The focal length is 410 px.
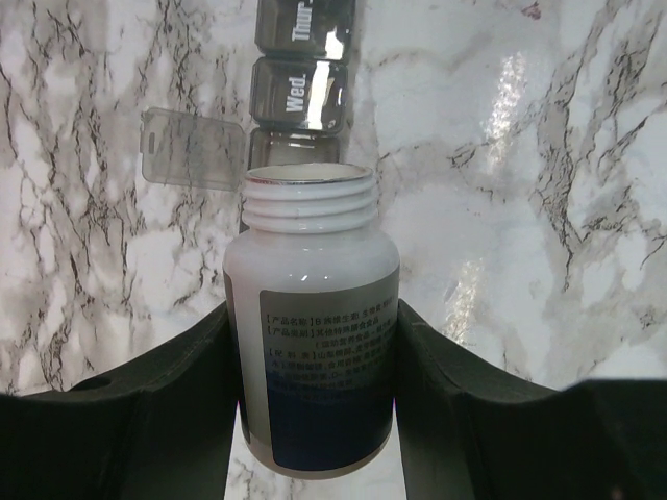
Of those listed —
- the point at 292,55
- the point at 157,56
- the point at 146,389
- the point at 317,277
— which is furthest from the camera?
the point at 157,56

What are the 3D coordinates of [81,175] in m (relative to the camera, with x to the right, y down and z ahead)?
(-0.127, -0.039, 0.201)

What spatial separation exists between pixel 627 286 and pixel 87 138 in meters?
0.27

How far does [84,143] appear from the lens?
19.9cm

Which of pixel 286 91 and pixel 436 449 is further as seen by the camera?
pixel 286 91

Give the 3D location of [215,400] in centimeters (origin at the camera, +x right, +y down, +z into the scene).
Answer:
(-3.2, 3.8, 10.6)

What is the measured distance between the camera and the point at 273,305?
0.316ft

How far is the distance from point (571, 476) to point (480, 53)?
18.6 centimetres

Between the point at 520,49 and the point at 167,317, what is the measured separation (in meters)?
0.21

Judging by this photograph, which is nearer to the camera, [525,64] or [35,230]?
[525,64]

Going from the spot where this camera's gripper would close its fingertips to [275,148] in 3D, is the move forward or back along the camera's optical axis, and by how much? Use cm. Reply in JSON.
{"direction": "forward", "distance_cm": 2.6}

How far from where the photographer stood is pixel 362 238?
0.10 metres

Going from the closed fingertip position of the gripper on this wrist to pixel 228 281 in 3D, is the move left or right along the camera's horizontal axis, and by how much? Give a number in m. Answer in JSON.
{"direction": "left", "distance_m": 0.021}

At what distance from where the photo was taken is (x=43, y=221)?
206 mm

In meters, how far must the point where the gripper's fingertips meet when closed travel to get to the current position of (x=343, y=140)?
0.08

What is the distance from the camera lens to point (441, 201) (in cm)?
19.1

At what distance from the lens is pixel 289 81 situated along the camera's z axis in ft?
0.55

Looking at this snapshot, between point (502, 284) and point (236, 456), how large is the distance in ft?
0.54

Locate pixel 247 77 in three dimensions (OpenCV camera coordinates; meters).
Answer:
(-0.042, -0.083, 0.190)

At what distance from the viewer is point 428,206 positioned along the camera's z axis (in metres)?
0.19

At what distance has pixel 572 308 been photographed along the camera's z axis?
0.635 feet

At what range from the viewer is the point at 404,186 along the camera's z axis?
0.19m

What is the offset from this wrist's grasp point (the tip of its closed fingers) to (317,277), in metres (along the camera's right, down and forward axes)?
(0.002, -0.013, -0.055)

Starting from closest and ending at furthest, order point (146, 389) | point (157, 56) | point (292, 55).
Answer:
point (146, 389), point (292, 55), point (157, 56)

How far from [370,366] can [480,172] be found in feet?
0.40

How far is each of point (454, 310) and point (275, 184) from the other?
5.22 inches

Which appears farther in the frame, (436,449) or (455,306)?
(455,306)
